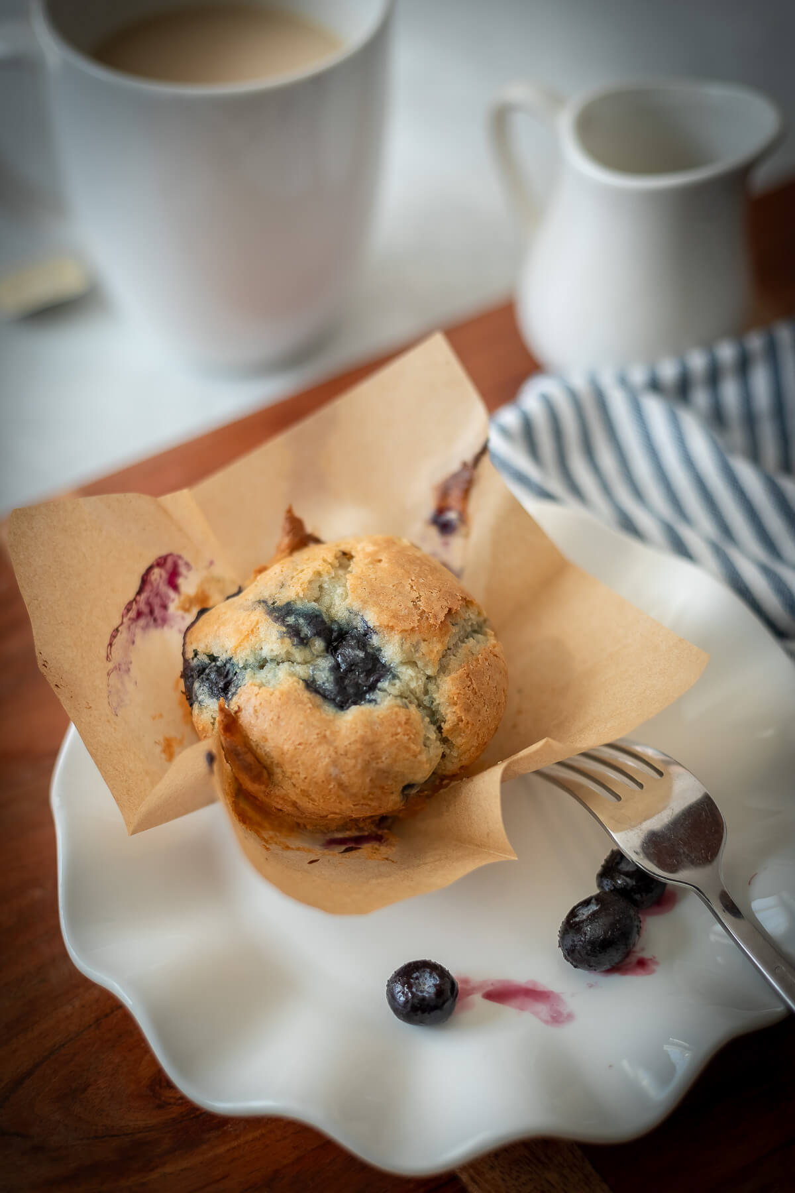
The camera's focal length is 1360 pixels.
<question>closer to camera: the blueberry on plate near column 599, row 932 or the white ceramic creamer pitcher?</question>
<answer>The blueberry on plate</answer>
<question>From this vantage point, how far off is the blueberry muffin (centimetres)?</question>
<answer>Around 28.3 centimetres</answer>
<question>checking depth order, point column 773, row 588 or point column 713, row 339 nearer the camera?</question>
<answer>Point column 773, row 588</answer>
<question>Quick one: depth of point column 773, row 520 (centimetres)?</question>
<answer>Around 36.2 centimetres</answer>
